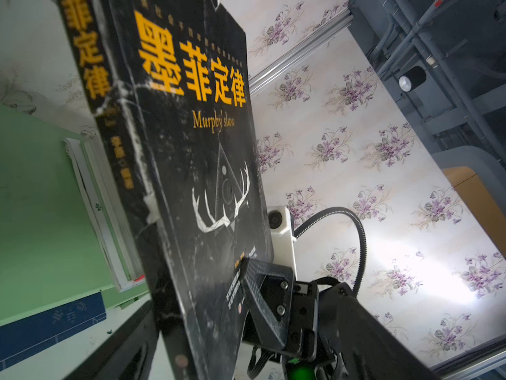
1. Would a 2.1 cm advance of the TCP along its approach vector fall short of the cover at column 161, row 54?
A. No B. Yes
B.
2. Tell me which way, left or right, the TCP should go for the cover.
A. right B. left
B.
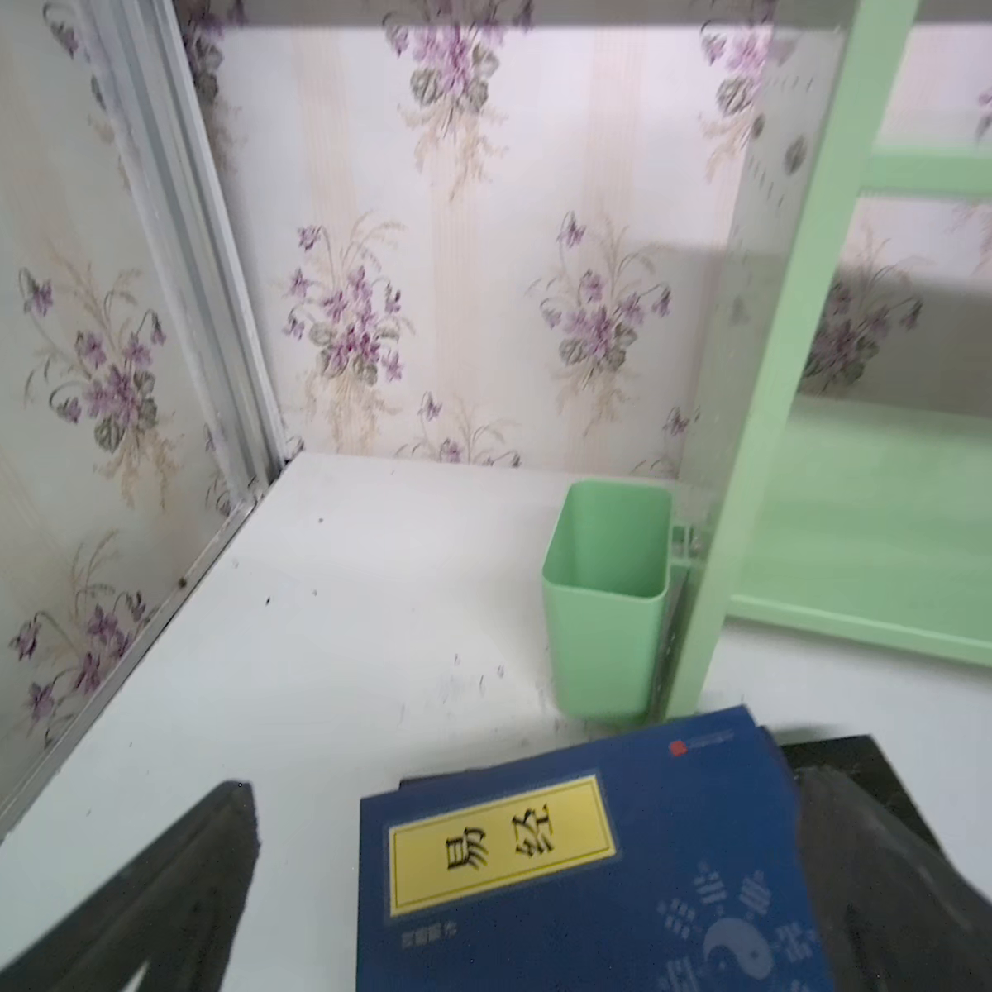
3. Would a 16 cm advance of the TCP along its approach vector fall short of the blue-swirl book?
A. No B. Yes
A.
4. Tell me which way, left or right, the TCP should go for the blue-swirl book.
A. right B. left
A.
